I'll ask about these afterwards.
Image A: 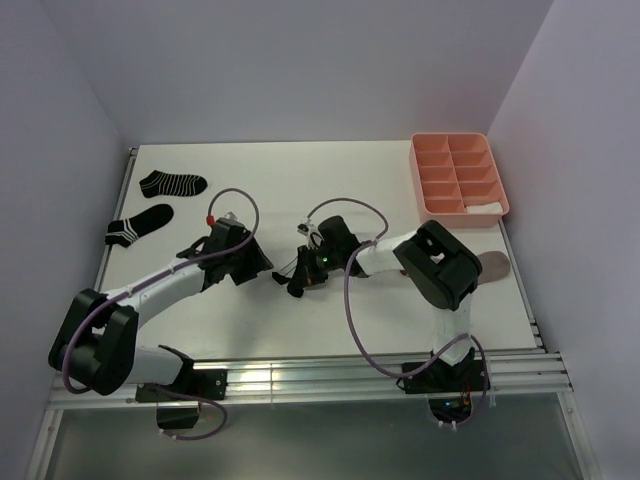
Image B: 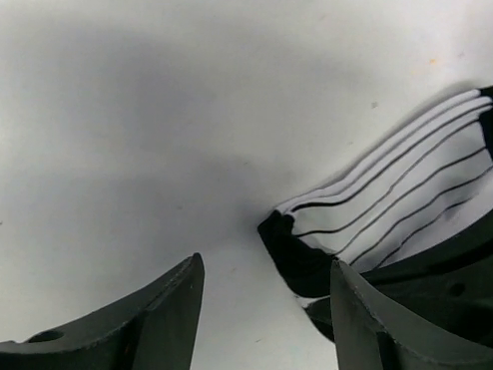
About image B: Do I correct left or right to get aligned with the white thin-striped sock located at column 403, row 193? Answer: That's right.
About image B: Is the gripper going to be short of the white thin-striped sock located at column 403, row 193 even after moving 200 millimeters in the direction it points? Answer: No.
